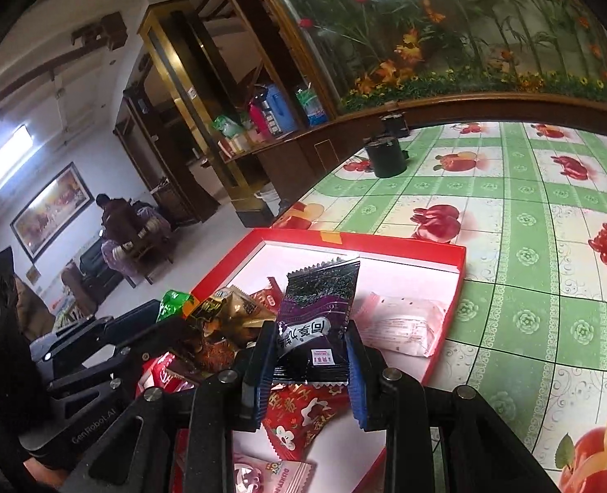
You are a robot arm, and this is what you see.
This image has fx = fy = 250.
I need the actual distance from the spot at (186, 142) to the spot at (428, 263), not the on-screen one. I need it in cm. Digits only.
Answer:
455
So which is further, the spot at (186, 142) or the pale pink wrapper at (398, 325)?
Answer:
spot at (186, 142)
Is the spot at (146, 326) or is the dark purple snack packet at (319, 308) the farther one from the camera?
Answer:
spot at (146, 326)
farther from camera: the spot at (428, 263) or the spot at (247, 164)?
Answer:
spot at (247, 164)
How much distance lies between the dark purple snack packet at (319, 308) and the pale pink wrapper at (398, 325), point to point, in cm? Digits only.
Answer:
6
